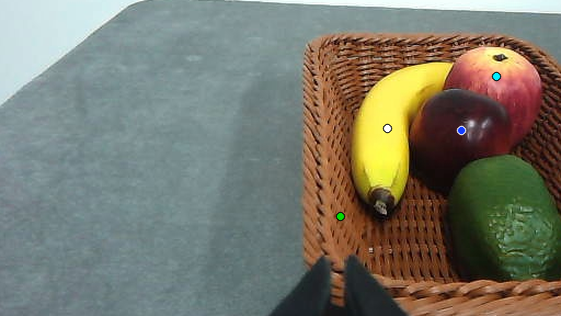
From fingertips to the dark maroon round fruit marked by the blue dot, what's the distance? I estimate 19.4 cm.
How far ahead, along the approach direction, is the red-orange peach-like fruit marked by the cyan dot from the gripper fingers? Roughly 22.8 cm ahead of the tips.
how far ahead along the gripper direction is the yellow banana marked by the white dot Something like 19.8 cm.
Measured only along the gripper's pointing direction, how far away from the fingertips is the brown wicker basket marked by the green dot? 11.4 cm more.
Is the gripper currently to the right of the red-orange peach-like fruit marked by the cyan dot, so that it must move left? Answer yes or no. No
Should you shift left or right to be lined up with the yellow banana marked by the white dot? From what I can see, right.
